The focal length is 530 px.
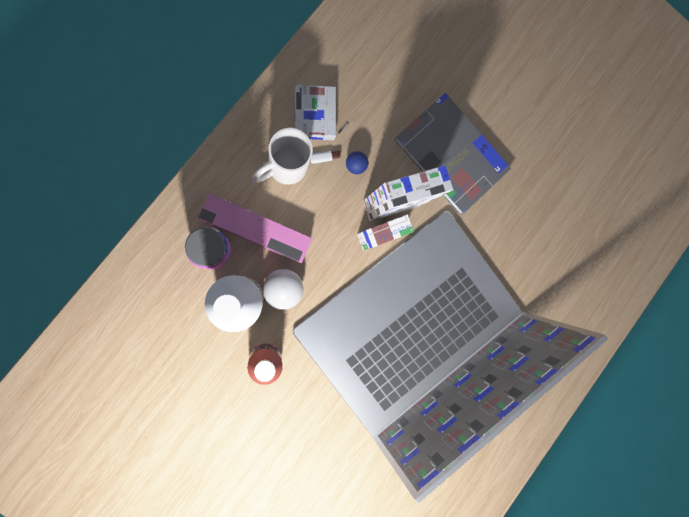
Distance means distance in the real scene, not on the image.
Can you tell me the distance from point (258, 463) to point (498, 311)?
0.492 meters

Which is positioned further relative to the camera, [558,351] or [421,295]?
[421,295]

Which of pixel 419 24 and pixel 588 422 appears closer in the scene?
pixel 419 24

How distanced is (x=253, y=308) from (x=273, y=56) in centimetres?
136.3

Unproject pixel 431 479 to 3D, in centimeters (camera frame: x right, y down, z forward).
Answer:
(11.8, 29.7, 70.8)

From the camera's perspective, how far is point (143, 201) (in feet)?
5.685

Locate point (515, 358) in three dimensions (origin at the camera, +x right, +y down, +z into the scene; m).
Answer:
(0.271, 0.159, 0.833)

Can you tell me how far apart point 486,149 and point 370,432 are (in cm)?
53.8

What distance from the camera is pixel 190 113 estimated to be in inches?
69.52

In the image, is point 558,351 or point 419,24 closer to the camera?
point 558,351

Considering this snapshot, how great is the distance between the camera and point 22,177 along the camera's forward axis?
1.683 meters

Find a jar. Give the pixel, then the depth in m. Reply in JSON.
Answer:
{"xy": [207, 248], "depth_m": 0.784}

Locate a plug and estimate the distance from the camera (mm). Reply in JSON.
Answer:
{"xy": [325, 156], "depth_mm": 911}

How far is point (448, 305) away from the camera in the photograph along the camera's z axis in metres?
0.932

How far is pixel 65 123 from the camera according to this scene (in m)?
1.708

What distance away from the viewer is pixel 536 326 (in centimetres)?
87.8

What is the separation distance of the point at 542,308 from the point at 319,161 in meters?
0.487

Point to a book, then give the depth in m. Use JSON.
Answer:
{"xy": [455, 149], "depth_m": 0.939}

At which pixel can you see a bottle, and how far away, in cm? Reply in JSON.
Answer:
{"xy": [232, 304], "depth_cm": 59.6}

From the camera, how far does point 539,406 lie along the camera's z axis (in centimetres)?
96.1

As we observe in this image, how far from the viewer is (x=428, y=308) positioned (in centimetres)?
92.6
